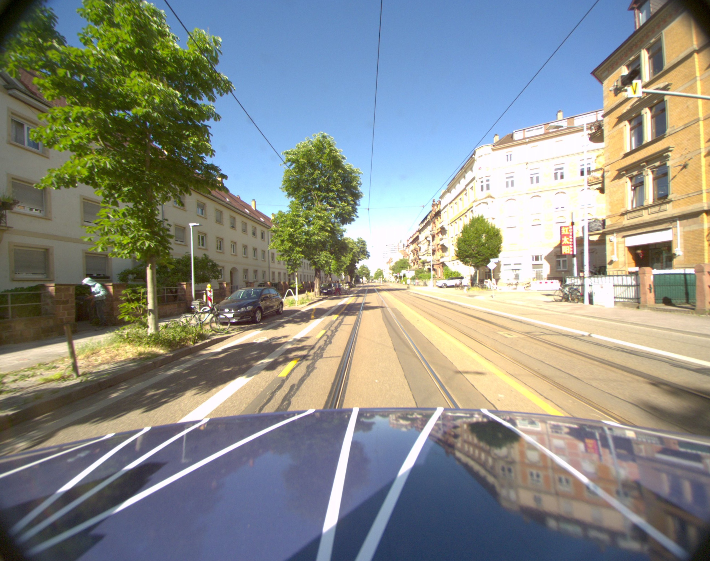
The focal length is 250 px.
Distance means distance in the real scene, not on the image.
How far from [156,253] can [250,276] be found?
27976mm

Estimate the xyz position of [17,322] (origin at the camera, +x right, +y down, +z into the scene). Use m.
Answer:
(-9.77, 1.13, 7.20)

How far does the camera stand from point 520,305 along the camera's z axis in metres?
14.1

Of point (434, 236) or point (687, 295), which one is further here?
point (434, 236)

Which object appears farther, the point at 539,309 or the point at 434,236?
the point at 434,236

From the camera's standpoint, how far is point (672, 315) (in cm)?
865

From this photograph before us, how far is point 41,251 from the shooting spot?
39.1ft

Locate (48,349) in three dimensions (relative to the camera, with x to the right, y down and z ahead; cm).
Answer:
(-815, 176, 660)

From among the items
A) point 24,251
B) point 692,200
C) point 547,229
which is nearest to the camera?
point 24,251

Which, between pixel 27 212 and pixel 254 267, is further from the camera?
pixel 254 267

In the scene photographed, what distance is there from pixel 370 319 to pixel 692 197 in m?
17.5

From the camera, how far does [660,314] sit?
898 centimetres

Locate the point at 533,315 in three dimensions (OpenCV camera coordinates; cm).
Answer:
(783, 141, 1105)

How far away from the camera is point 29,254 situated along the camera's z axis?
11504 mm

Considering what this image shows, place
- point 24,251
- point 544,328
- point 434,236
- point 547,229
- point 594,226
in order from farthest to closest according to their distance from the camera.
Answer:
point 434,236, point 547,229, point 594,226, point 24,251, point 544,328

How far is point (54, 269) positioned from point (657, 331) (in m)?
24.1

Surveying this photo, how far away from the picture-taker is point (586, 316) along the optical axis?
9.88m

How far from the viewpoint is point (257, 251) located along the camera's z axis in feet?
113

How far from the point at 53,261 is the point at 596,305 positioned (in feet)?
84.6

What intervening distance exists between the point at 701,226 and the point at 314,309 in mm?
20324

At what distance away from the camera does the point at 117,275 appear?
14045 millimetres

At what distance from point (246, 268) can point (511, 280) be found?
35.3 meters

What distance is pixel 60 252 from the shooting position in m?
12.6
